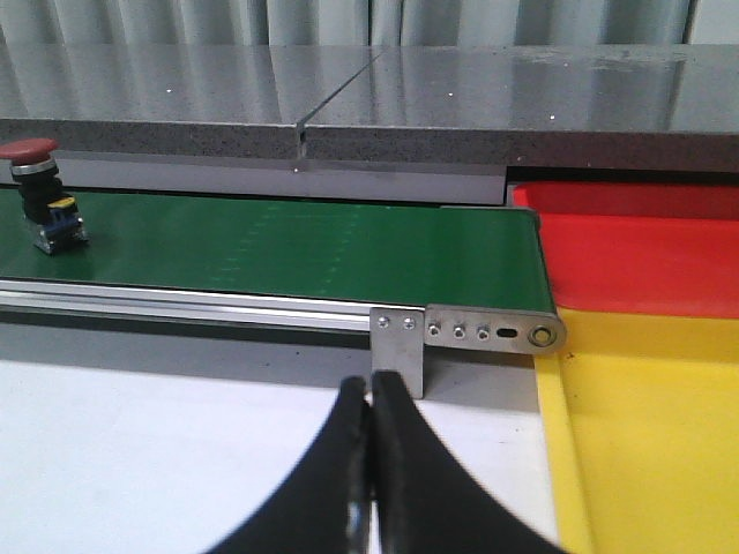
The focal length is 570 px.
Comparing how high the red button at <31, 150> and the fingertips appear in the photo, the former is higher.
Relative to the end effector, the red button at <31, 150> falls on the left.
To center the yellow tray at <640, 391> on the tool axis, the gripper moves 17.0 cm to the right and 13.3 cm down.
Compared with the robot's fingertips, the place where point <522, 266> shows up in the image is higher.
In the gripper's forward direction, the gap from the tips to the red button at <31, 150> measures 28.7 cm.
